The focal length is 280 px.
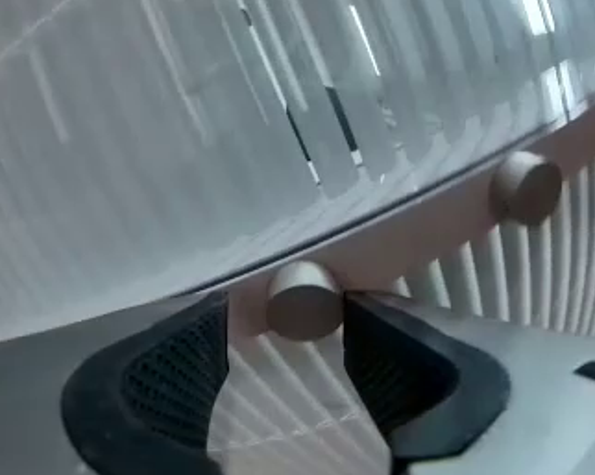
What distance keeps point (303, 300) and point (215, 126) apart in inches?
3.08

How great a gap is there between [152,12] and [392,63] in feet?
0.354

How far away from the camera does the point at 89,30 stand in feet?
0.290

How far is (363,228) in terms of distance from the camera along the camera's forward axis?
109 millimetres

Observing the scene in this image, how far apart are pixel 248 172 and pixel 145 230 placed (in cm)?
5.8

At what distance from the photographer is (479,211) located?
0.110 metres

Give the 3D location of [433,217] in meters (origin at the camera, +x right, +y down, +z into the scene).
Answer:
(0.055, -0.006, 0.109)

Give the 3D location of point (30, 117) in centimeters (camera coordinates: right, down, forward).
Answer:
(-14.3, -5.4, 10.3)

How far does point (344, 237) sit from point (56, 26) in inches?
6.87

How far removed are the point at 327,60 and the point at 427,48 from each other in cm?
4.6

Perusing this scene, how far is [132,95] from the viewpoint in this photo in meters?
0.097

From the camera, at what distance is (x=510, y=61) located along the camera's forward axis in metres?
0.098

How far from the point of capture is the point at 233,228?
12.7 centimetres

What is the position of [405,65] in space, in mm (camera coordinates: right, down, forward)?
(47, -70, 98)

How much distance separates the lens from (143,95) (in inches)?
3.85

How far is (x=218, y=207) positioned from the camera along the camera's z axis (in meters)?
0.123

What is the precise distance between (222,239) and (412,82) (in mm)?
110

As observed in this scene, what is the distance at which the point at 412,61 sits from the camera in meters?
0.097
